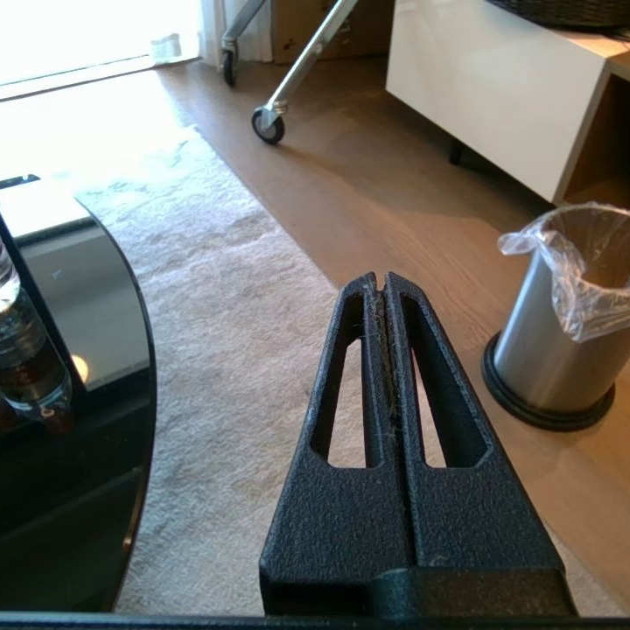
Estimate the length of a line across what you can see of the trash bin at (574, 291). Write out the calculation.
Physical size ≈ 36.3 cm
Opposite edges: (501, 403), (628, 210)
Size in the image = √((628 − 501)² + (403 − 210)²) = 231 px
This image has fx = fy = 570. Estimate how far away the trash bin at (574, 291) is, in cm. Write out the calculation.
Distance = focal length × physical size / size in the image = 570 × 36.3 / 231 = 89.6 cm
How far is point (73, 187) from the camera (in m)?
1.37
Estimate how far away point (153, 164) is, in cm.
144.4
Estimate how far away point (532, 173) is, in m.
1.22
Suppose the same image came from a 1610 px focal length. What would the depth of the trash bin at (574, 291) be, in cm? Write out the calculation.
Distance = focal length × physical size / size in the image = 1610 × 36.3 / 231 = 253.0 cm
